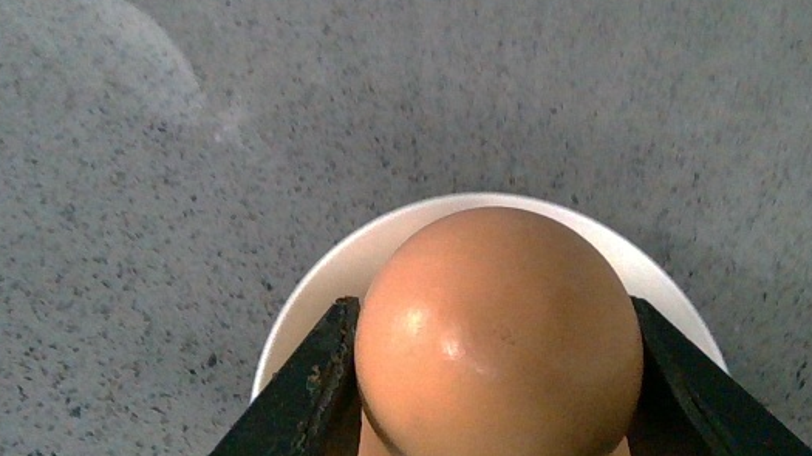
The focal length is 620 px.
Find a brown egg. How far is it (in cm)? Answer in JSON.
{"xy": [498, 343], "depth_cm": 7.5}
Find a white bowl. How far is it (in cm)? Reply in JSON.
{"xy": [296, 317], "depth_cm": 16.3}
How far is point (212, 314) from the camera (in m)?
0.21
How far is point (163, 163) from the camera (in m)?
0.25
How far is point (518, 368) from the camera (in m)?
0.07
